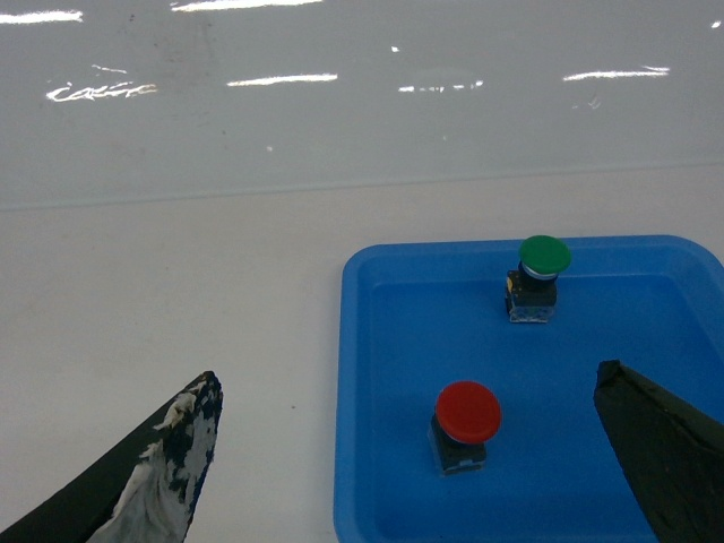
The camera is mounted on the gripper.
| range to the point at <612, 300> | 0.402 m |
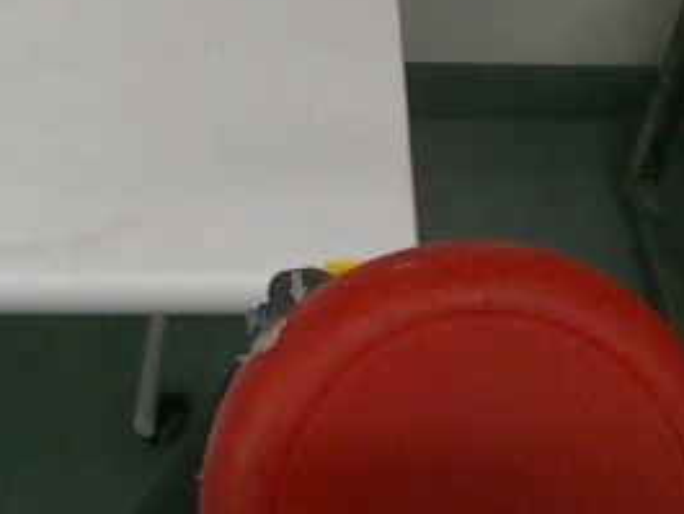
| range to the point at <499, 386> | 0.068 m |
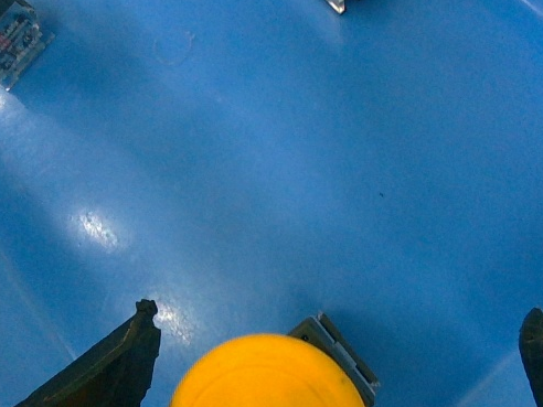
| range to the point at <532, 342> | 0.091 m |
